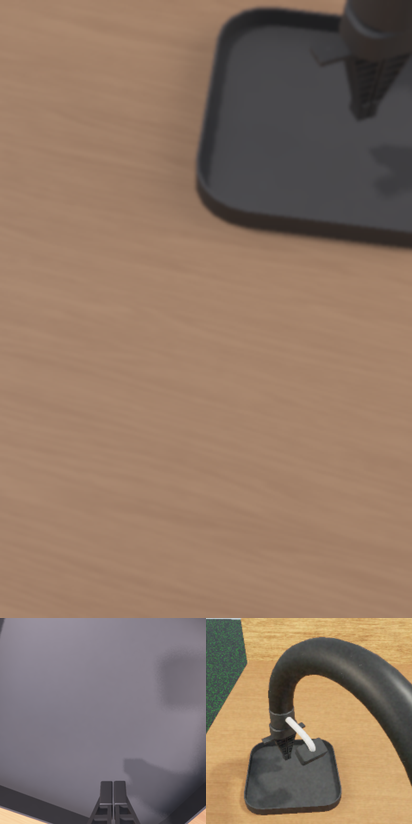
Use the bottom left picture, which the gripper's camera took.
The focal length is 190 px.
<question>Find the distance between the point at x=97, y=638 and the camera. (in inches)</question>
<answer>Around 5.5 inches</answer>
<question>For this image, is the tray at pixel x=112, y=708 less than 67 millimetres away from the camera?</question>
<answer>Nope</answer>
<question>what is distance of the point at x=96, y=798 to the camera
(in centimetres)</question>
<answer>Around 21.7 centimetres</answer>
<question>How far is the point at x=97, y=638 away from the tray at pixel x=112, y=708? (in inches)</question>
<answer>Around 2.2 inches</answer>
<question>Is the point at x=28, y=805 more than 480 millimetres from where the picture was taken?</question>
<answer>Nope</answer>
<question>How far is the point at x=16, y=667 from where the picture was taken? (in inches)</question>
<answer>Around 6.1 inches</answer>
